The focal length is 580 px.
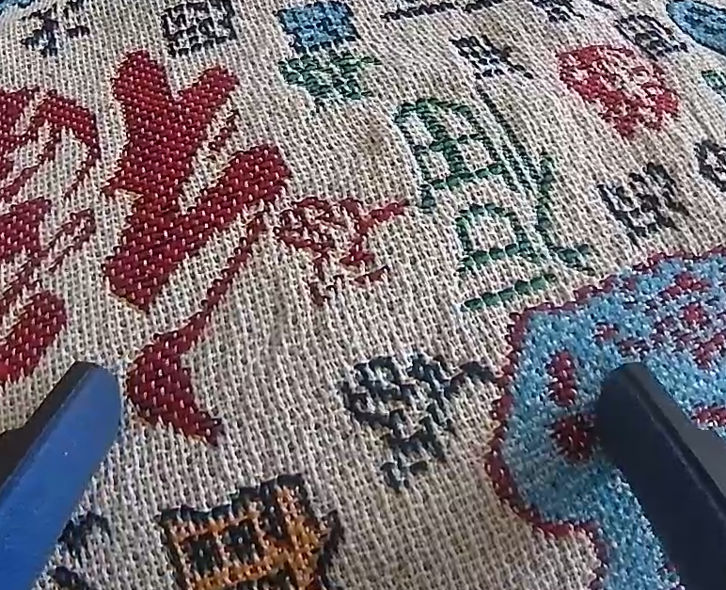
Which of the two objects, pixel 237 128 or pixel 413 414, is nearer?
pixel 413 414

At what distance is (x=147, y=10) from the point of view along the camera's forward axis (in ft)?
0.541

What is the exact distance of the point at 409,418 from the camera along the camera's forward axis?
0.114 m

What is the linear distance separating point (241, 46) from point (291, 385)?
0.355ft

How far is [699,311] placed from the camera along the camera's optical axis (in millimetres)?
123

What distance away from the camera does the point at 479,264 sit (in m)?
0.130

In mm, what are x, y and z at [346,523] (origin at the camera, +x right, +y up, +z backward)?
(-3, -44, -105)

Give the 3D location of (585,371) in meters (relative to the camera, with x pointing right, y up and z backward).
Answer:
(0.047, -0.017, -0.118)

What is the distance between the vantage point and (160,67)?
160 millimetres

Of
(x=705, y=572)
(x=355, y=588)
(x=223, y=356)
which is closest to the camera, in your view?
(x=705, y=572)

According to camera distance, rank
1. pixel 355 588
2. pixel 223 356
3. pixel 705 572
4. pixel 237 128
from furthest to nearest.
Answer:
1. pixel 237 128
2. pixel 223 356
3. pixel 355 588
4. pixel 705 572

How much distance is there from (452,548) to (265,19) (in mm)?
159

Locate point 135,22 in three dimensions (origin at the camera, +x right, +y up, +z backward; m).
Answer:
(-0.076, 0.087, -0.165)

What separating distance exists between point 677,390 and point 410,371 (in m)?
0.060

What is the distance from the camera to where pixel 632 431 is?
0.097m

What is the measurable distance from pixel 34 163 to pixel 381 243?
0.101 m

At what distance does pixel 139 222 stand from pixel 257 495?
0.072 m

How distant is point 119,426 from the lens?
0.112 meters

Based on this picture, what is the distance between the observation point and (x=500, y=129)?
0.489 ft

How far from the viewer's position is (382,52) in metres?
0.162

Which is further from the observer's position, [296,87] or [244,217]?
[296,87]

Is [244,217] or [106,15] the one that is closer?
[244,217]

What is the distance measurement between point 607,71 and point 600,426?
11.4cm
